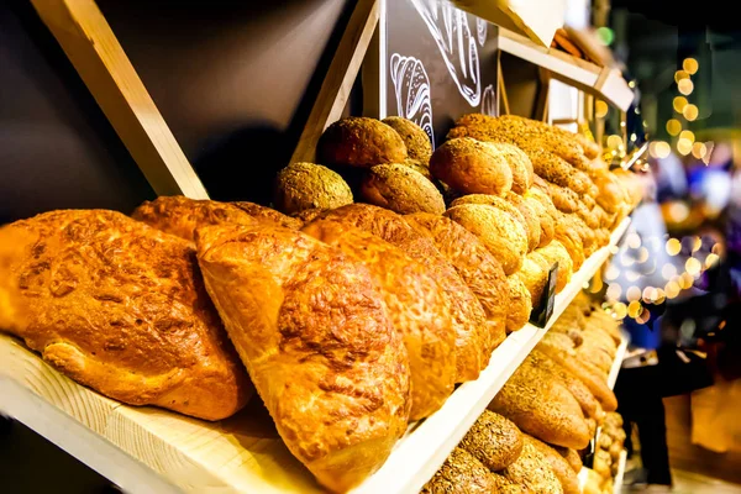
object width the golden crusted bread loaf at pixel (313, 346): 15.2 cm
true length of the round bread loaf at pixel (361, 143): 13.5 cm
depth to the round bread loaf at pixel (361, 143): 129.4 cm
